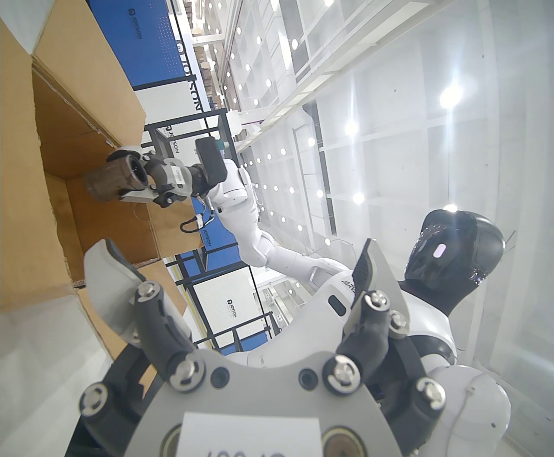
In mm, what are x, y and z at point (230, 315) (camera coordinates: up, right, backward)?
(-1462, -594, -3632)

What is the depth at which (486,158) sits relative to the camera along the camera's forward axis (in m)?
2.20

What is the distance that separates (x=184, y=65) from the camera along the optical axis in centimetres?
250.1

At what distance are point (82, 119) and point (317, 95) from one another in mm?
5289

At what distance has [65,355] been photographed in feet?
1.02

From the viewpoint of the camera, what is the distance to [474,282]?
0.46 metres

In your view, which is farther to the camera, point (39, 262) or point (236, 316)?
point (236, 316)

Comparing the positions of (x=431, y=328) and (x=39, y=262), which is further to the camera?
(x=431, y=328)

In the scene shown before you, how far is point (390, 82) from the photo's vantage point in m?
2.93

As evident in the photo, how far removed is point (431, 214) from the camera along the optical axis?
1.785ft

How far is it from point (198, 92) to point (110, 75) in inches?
110.71

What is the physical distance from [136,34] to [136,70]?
1.343 ft

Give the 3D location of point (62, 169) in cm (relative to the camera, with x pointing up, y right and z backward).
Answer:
(12.5, -40.3, -38.7)

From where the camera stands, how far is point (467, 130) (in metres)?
2.28

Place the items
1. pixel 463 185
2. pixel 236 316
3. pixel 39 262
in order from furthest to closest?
pixel 236 316 → pixel 463 185 → pixel 39 262

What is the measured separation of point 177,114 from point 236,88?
5.24 meters

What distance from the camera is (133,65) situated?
7.721 feet

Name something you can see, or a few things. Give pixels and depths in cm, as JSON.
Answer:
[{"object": "cylinder", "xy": [110, 185], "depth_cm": 29.0}, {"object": "box", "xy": [65, 108], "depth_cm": 24.8}]
